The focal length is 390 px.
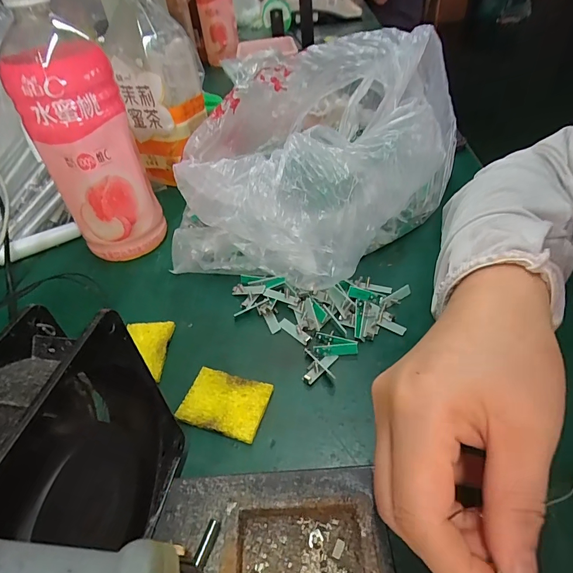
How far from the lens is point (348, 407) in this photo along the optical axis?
0.257 m

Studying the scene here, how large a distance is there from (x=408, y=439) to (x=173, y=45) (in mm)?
455

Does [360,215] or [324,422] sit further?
[360,215]

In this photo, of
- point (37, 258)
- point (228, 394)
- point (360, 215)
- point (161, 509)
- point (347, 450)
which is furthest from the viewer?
point (37, 258)

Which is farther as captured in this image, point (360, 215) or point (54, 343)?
point (360, 215)

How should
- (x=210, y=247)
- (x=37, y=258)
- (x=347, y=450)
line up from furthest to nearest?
(x=37, y=258) → (x=210, y=247) → (x=347, y=450)

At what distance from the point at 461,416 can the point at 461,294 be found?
0.240ft

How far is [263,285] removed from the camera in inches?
13.19

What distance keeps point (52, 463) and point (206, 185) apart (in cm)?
22.1

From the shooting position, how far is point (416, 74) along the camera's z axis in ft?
1.411

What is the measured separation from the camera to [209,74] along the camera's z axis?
3.085 feet

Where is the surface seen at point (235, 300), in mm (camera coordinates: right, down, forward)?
(-44, 13, 337)

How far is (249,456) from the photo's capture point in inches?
9.35

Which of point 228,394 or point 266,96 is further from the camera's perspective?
point 266,96

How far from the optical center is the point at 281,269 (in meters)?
0.326

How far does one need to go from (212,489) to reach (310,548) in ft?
0.198

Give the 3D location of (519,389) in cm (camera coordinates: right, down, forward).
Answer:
(9.0, 3.9, 14.8)

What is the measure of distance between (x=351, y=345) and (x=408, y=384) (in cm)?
12.9

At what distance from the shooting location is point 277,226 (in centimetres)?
28.4

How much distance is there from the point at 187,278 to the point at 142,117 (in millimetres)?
214

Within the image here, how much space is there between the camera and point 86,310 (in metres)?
0.343

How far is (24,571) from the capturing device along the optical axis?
68 mm

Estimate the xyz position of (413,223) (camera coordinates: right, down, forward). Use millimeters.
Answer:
(128, -63, 390)
